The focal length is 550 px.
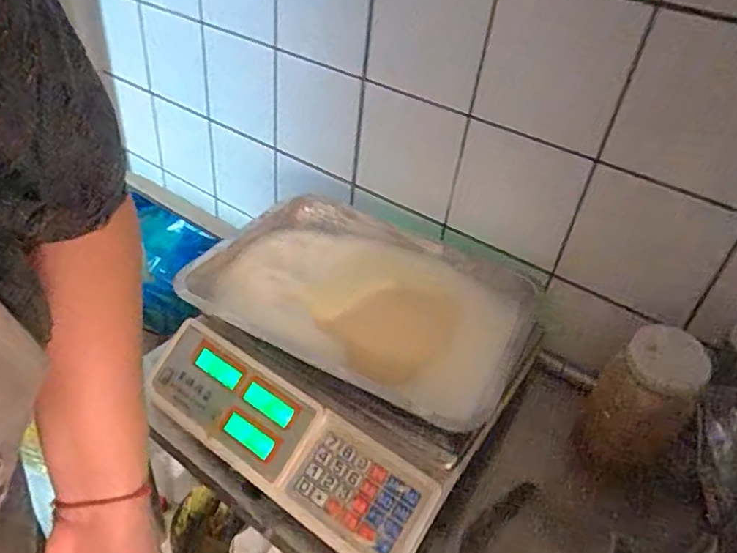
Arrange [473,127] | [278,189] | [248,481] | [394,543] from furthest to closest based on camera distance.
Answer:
[278,189], [473,127], [248,481], [394,543]

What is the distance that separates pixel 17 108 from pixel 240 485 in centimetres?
40.3

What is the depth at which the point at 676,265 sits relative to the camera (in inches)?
25.35

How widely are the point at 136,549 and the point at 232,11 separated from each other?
71.3 cm

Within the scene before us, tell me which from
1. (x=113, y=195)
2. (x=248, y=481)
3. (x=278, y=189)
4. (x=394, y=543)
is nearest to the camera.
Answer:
(x=113, y=195)

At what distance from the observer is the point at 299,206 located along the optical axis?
29.50 inches

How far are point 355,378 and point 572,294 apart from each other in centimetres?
31.3

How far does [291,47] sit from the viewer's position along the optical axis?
763mm

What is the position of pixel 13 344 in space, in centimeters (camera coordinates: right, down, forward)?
(-15.1, 2.9, 23.2)

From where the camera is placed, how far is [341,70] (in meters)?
0.734

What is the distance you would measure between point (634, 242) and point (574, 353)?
0.510 ft

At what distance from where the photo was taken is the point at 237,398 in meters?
0.557

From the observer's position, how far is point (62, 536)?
1.131ft

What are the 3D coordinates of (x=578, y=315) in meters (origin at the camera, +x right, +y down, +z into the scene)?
(0.256, 0.047, 0.665)

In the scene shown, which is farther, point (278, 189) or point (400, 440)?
point (278, 189)

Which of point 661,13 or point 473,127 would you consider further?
point 473,127

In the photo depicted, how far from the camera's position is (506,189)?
693 mm

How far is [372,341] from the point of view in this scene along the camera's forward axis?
0.551 metres

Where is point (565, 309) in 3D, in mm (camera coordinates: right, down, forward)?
(241, 40, 668)

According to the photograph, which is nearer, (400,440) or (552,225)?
(400,440)

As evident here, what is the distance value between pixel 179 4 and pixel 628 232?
0.739 m

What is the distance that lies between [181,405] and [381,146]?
42.9cm

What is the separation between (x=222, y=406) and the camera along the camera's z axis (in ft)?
1.831
